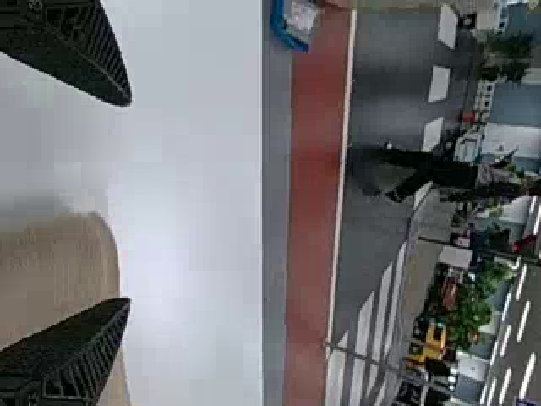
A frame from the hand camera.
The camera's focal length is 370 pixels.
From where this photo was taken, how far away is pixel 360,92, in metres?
Pixel 360,92 sits about 3.101 m away.

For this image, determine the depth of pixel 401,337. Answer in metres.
Pixel 401,337 sits about 7.672 m away.

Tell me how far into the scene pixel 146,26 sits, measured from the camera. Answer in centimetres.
28.1 cm.

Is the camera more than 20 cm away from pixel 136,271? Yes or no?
yes

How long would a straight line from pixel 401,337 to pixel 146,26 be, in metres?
Approximately 8.470 m.

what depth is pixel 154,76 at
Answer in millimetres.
It's roughly 297 mm from the lens.

